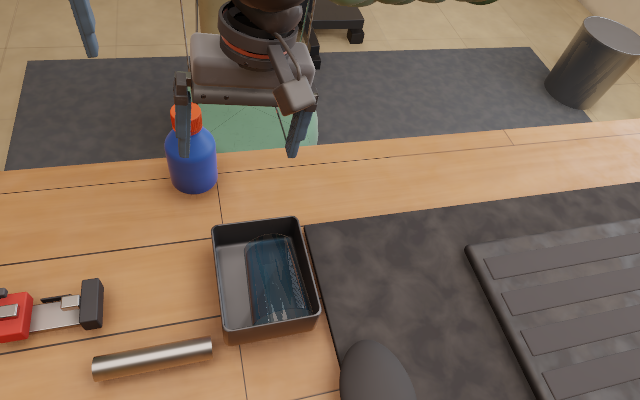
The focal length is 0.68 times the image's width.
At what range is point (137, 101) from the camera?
1.82 meters

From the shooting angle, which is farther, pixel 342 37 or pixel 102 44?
pixel 342 37

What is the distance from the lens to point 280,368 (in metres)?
0.54

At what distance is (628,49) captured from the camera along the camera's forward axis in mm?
1965

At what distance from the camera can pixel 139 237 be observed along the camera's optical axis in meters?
0.62

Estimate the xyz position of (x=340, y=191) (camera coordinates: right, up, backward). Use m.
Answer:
(0.034, 0.014, -0.724)

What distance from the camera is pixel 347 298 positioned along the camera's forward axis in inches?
23.54

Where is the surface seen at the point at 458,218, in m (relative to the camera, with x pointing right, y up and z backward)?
(0.224, -0.030, -0.709)

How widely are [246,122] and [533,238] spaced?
1080 mm

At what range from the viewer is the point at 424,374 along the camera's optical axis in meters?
0.55

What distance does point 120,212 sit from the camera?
642mm

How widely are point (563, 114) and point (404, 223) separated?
1.89 meters

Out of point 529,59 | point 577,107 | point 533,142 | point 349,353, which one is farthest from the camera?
point 529,59

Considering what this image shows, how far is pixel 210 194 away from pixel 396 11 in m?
2.25

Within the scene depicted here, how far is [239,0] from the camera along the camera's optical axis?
0.37 meters

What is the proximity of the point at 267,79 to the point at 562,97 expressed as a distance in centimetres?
222.6

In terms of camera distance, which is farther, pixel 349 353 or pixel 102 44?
pixel 102 44

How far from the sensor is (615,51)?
1941mm

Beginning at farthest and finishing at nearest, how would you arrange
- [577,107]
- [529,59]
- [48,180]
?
1. [529,59]
2. [577,107]
3. [48,180]

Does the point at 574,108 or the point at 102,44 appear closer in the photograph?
the point at 102,44

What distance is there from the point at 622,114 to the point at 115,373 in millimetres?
2588

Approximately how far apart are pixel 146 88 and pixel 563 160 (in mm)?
1635

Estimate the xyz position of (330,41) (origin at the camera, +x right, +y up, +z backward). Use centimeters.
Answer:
(5.5, 82.4, -228.3)
